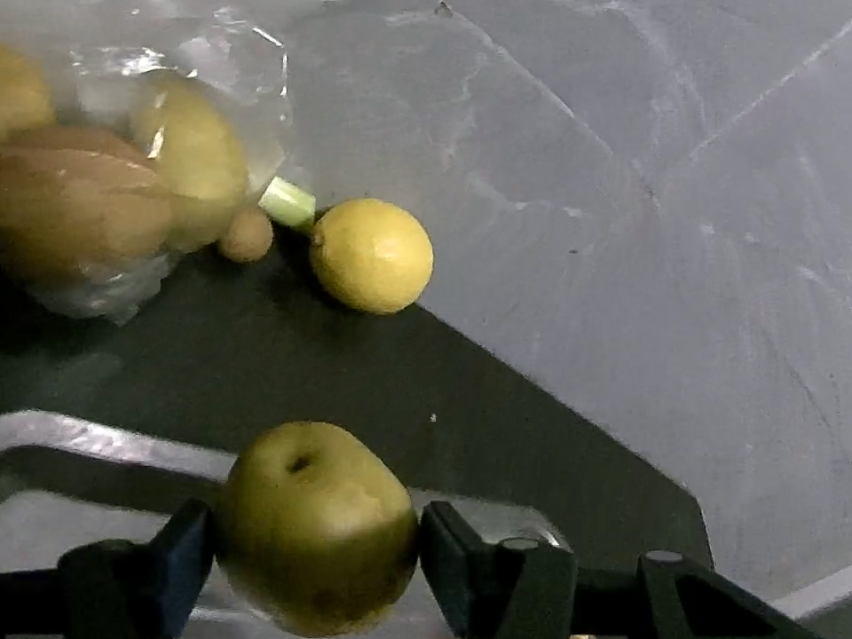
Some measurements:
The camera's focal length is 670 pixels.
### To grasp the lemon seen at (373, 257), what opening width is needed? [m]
Approximately 0.061 metres

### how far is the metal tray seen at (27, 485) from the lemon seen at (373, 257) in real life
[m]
Approximately 0.190 metres

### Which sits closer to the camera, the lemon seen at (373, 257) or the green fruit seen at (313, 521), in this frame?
The green fruit

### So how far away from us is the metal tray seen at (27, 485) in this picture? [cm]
Approximately 19.5 centimetres

